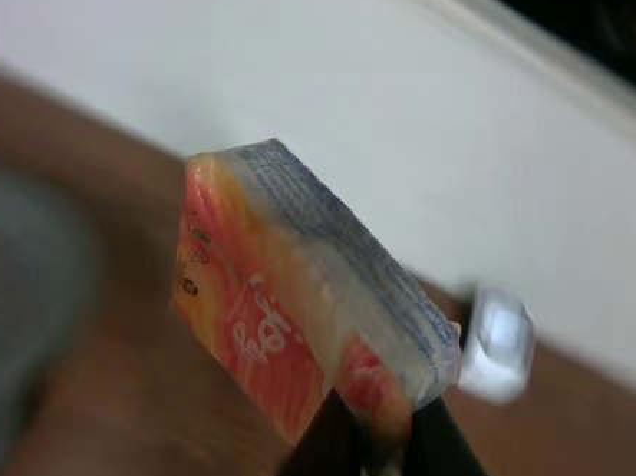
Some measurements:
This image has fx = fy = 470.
I want to know how far the point at <190, 354> is from the camera.
(A) 11 inches
(B) 41 inches
(C) 6 inches
(D) 21 inches
D
Estimate the distance between the camera and the point at <629, 261>.
(A) 10 inches
(B) 6 inches
(C) 23 inches
(D) 15 inches
C
The point at <534, 50> closer than 40 inches to the lens?
(A) No
(B) Yes
B
Please give distance of the point at <223, 463> from the point at <493, 197>.
(A) 17 inches
(B) 26 inches
A
Work out how far the point at <494, 86> is from the camera's viewpoint.
(A) 3 inches
(B) 18 inches
(C) 6 inches
(D) 11 inches
B
Give me the range from the camera to the point at <52, 316>.
(A) 20 inches
(B) 14 inches
A
